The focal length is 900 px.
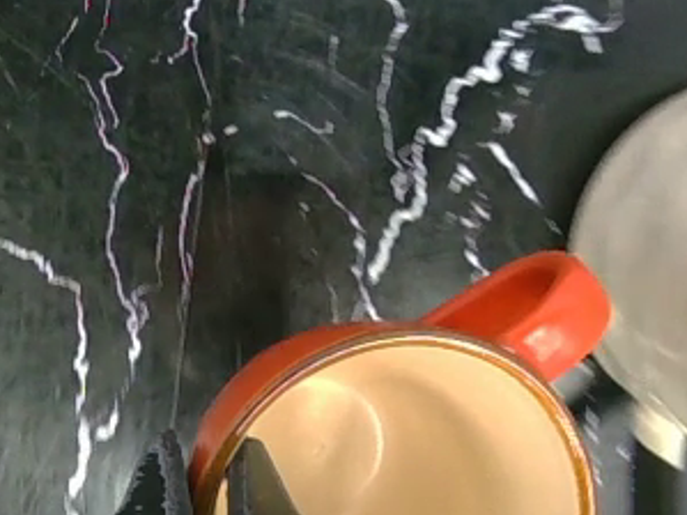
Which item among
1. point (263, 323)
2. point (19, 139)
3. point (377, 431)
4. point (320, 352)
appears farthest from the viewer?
point (263, 323)

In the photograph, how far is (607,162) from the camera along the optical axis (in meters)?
0.220

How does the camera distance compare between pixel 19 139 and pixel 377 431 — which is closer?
pixel 377 431

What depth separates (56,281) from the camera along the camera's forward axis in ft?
0.665

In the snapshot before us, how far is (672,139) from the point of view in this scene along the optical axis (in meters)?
0.203

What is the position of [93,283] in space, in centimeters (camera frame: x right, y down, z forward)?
(-5.8, 0.6, 20.5)

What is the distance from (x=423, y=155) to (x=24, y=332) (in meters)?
0.103

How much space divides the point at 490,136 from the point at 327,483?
0.314 ft

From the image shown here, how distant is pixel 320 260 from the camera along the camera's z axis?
21.7cm

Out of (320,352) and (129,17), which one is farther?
(129,17)

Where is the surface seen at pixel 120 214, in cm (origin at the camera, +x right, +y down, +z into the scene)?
(-5.1, -1.0, 20.4)

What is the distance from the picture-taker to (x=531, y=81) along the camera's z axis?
0.727 feet

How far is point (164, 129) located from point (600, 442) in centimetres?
13.9

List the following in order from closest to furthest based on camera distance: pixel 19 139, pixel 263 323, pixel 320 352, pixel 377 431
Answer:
pixel 320 352 < pixel 377 431 < pixel 19 139 < pixel 263 323

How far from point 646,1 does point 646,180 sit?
5.0 centimetres

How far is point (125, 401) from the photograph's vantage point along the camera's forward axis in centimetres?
21.1

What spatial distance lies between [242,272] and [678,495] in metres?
0.125

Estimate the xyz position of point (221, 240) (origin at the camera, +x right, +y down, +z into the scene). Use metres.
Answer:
(-0.029, -0.004, 0.210)

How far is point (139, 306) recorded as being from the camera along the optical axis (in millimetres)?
208

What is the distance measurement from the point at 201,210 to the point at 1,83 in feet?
0.171

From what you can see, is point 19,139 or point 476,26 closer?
point 19,139

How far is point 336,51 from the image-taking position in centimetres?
20.9

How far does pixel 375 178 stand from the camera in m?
0.217
